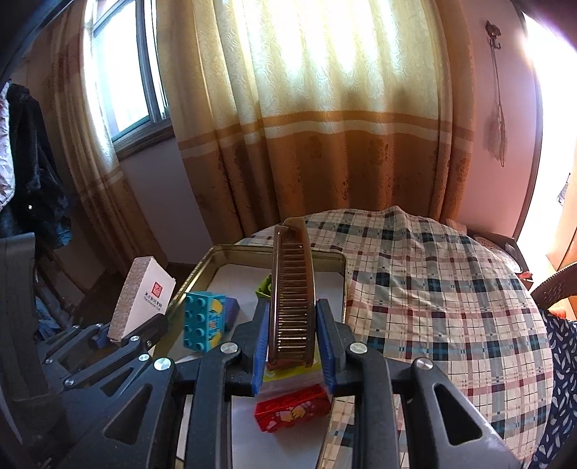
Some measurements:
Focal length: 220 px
The scene depth at the brown comb at (294, 292) is 122 mm.
Comparing the red pack at (292, 408) with pixel (187, 152), the object at greater depth is pixel (187, 152).
Relative to pixel (312, 381), pixel (161, 230) is further back by 947 mm.
The estimated depth of the plaid cloth at (433, 289) from the camera is 260 mm.
In the real scene, the red pack at (292, 408) and the plaid cloth at (433, 289) are separated by 239 mm, point to point.
Seen from the camera, pixel (243, 173) lies at a depth of 701 mm.
Pixel (102, 282) has a depth from the camera of 1277 mm.
Taking depth into account, the brown comb at (294, 292) and pixel (437, 316) are 220 mm apart.
